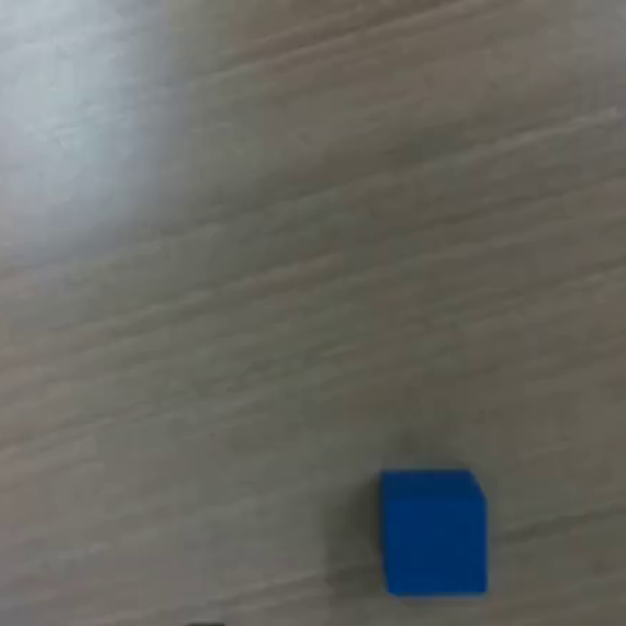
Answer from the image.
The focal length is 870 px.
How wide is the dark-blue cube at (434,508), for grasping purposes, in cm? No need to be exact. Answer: Maybe 3 centimeters.
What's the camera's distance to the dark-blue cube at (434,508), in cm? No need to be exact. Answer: Approximately 22 centimeters.
